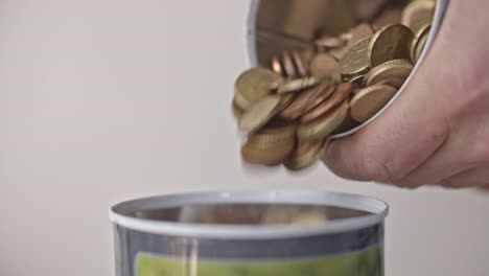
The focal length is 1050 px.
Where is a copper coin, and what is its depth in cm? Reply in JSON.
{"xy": [307, 100], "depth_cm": 39.0}
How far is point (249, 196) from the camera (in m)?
0.390
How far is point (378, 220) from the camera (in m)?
0.323
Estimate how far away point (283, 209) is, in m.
0.390
